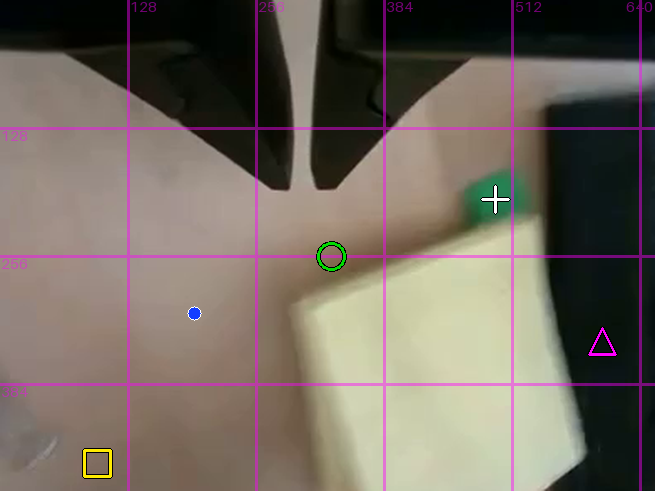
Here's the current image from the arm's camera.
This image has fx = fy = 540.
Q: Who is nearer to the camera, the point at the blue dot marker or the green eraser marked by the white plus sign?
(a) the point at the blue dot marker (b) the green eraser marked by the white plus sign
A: (a)
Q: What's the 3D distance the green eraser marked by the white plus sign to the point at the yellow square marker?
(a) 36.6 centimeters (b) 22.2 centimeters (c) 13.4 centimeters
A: (c)
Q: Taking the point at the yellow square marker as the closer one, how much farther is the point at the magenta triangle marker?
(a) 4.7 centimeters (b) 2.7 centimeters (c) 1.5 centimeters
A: (b)
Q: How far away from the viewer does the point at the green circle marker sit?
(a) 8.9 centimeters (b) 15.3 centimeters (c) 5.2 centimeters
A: (b)
